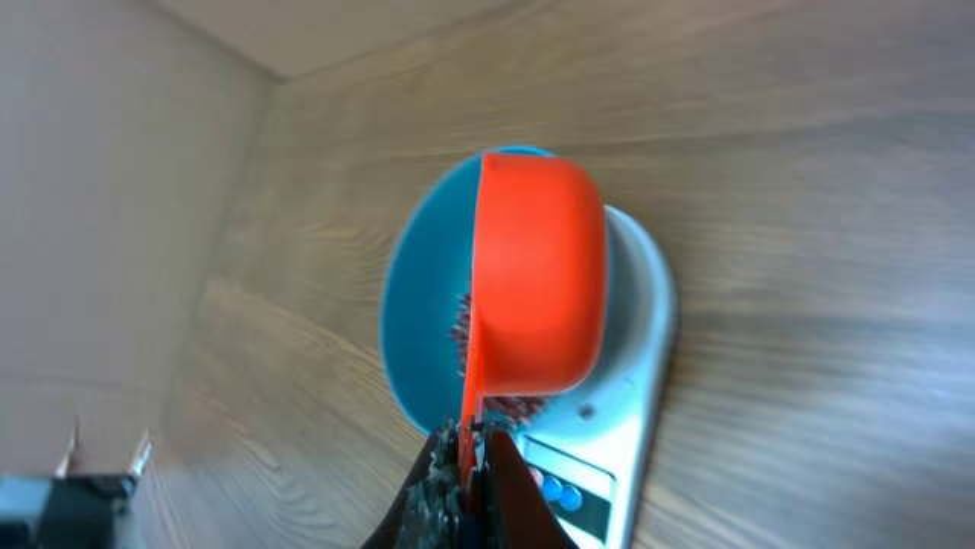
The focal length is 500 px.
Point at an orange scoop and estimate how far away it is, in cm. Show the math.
Pixel: (540, 221)
Opposite edges: (471, 318), (602, 328)
Size in the image = sqrt((602 - 471)^2 + (328 - 318)^2) = 131 px
Physical size ≈ 2.9 cm
Depth = focal length * physical size / size in the image = 500 * 2.9 / 131 = 11.1 cm
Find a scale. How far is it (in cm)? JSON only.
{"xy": [584, 444], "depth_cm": 29.2}
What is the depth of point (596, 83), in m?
0.39
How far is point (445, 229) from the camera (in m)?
0.33
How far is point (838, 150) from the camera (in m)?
0.26
